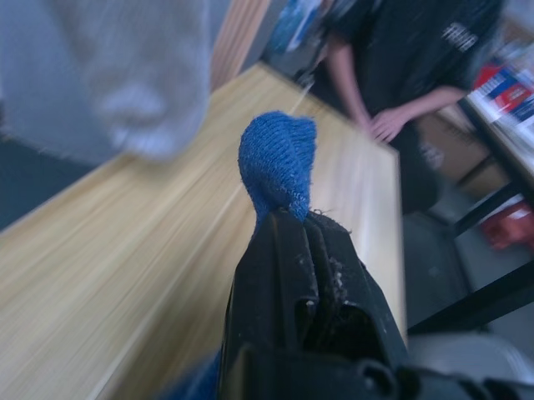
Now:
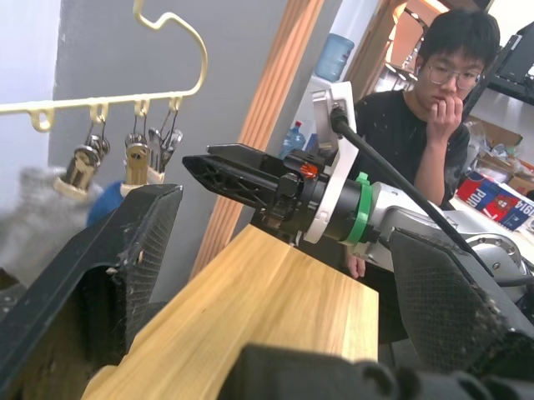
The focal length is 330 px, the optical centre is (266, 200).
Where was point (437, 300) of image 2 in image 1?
on the gripper
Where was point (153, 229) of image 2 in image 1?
on the gripper
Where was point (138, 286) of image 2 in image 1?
on the gripper
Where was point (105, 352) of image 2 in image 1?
on the gripper
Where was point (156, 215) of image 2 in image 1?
on the gripper
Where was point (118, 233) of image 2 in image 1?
on the gripper
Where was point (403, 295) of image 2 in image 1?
on the gripper
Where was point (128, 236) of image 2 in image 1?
on the gripper
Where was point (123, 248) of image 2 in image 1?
on the gripper
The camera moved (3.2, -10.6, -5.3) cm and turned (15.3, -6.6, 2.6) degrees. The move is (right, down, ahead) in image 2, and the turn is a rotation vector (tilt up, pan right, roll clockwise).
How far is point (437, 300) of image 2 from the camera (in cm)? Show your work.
Match in image 1: it moves with the camera, so can't triangulate
Estimated depth ≈ 7.7 cm
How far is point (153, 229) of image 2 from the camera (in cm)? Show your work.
Match in image 1: it moves with the camera, so can't triangulate
Estimated depth ≈ 7.4 cm
